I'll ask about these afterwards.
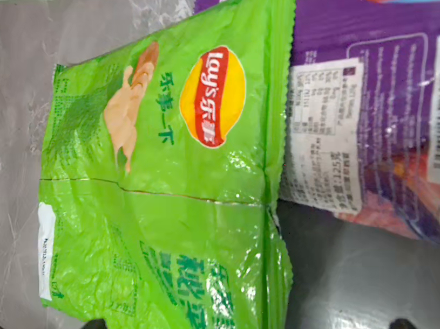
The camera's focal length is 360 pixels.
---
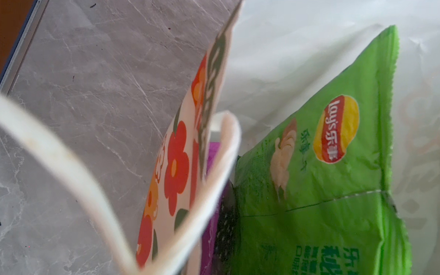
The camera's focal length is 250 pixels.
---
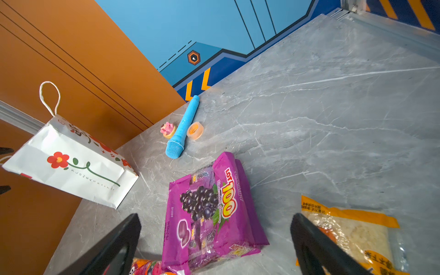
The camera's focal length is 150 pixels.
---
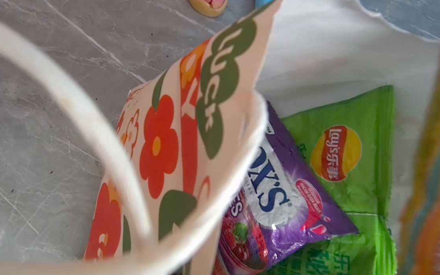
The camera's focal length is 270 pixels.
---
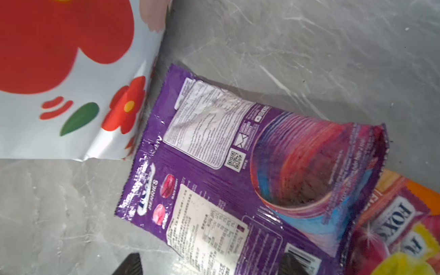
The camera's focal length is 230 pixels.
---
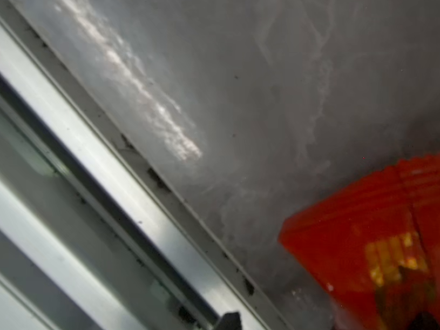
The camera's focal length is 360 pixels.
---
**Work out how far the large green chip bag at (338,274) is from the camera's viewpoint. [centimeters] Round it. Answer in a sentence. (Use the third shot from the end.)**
The large green chip bag at (338,274) sits about 18 centimeters away.

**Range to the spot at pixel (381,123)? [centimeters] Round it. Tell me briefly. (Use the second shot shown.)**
Roughly 12 centimeters from the viewpoint.

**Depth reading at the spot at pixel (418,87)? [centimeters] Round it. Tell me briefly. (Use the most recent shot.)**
8 centimeters.

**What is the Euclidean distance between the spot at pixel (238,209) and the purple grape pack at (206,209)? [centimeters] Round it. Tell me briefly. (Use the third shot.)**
approx 6 centimeters

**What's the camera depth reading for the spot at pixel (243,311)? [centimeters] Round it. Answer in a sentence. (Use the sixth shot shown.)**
The depth is 13 centimeters.

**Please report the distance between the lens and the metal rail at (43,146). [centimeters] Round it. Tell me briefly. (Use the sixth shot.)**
Estimated at 12 centimeters.

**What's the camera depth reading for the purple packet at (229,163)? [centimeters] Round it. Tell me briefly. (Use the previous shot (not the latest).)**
15 centimeters or so.

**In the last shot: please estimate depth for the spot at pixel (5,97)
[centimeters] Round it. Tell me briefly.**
Close to 12 centimeters.

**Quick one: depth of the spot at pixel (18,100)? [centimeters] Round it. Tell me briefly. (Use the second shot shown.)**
32 centimeters.

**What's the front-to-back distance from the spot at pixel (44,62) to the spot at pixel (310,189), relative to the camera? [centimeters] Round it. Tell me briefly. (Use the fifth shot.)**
By about 3 centimeters.

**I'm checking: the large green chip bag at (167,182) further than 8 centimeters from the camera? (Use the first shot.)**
Yes.

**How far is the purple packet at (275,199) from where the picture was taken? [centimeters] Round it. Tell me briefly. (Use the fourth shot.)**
19 centimeters, roughly.

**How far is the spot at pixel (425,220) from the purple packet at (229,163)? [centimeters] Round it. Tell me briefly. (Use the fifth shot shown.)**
Best guess: 11 centimeters.

